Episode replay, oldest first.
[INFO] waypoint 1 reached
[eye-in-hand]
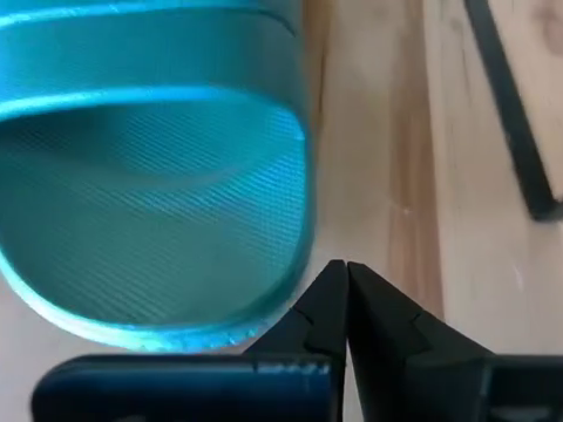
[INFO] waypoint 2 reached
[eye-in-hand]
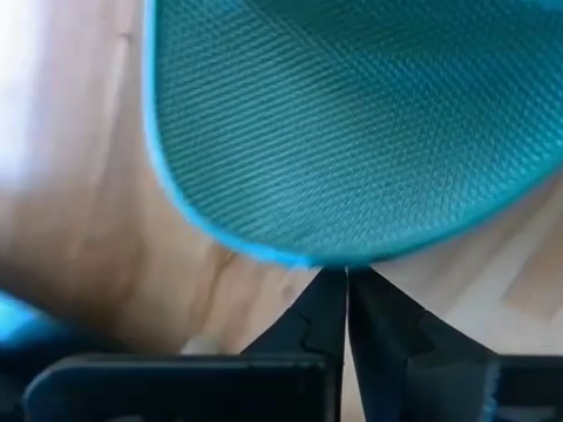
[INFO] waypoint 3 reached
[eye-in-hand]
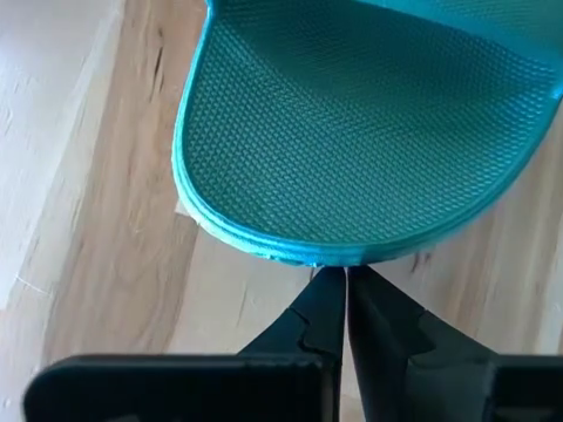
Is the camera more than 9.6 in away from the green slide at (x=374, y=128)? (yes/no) no
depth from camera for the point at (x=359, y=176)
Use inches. 4.2 in
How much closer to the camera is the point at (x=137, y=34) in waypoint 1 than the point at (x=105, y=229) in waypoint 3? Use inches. 1.1 in
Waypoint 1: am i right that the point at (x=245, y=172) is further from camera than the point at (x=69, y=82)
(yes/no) yes
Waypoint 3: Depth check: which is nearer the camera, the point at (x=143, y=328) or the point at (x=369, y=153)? the point at (x=369, y=153)
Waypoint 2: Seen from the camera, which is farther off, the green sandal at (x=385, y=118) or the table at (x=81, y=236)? the table
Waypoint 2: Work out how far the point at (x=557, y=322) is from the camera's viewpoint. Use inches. 4.2 in
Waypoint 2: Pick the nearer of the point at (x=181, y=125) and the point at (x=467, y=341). the point at (x=467, y=341)
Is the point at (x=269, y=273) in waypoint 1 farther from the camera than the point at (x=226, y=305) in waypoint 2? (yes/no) no
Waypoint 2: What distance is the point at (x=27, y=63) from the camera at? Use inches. 4.9 in
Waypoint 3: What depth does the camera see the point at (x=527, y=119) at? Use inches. 4.2 in
